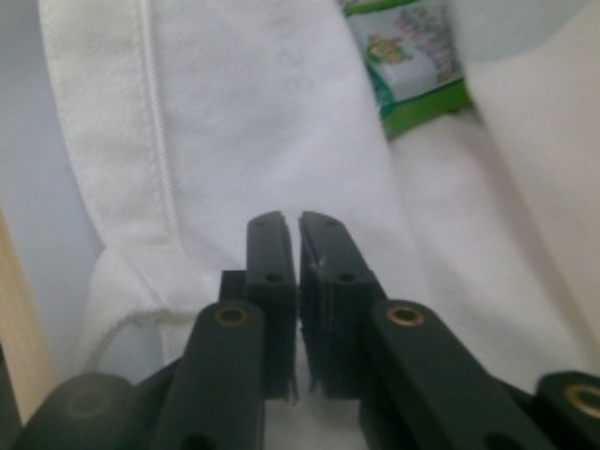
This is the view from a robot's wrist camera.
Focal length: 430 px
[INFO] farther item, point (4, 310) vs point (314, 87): point (4, 310)
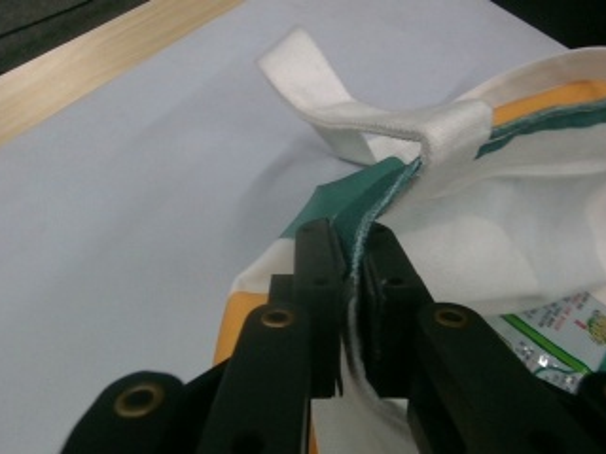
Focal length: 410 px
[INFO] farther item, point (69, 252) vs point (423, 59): point (423, 59)
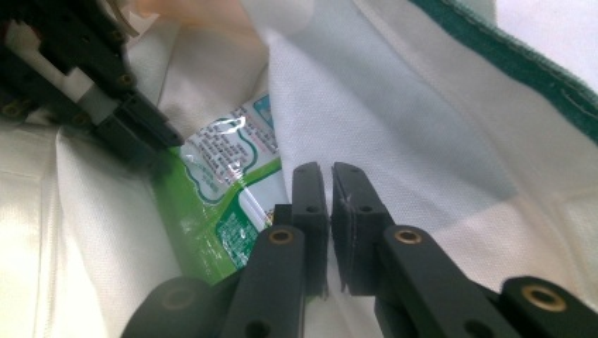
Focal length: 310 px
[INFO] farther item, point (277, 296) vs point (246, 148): point (246, 148)
